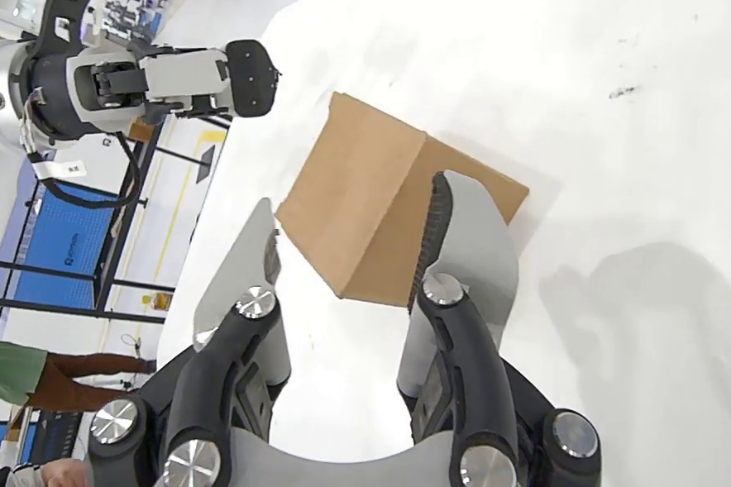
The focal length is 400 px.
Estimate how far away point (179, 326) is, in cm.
57.8
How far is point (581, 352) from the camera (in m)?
0.164
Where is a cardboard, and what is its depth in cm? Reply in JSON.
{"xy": [352, 212], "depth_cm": 18.0}
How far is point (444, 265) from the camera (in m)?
0.087
